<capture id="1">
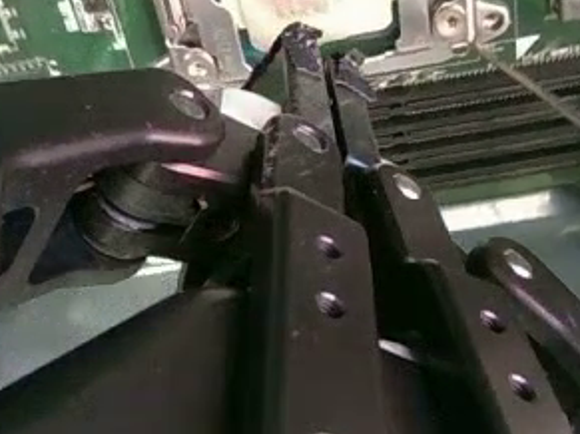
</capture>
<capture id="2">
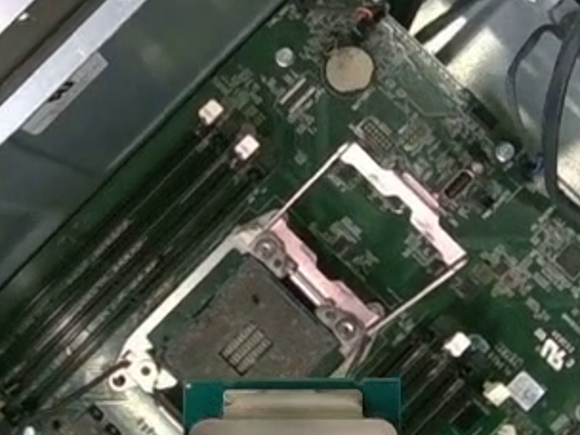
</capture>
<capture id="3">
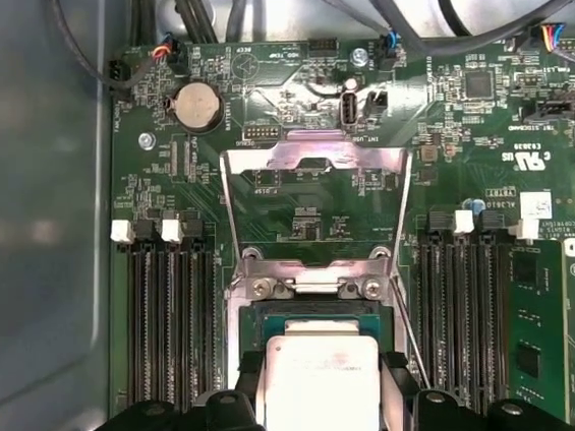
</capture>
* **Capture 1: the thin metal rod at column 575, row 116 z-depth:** 23.2 cm
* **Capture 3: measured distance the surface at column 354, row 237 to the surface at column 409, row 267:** 2.6 cm
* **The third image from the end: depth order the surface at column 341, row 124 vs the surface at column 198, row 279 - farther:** the surface at column 341, row 124
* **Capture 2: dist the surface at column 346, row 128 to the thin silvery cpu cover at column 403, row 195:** 3.7 cm
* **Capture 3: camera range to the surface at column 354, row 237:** 17.3 cm
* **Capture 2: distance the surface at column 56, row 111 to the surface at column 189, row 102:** 10.8 cm
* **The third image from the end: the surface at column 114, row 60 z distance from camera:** 21.8 cm
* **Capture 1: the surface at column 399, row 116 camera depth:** 23.2 cm
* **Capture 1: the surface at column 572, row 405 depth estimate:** 10.6 cm
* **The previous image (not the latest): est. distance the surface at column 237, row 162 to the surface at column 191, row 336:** 7.4 cm
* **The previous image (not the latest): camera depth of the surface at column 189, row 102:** 31.8 cm
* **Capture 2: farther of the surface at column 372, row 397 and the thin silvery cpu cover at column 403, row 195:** the thin silvery cpu cover at column 403, row 195
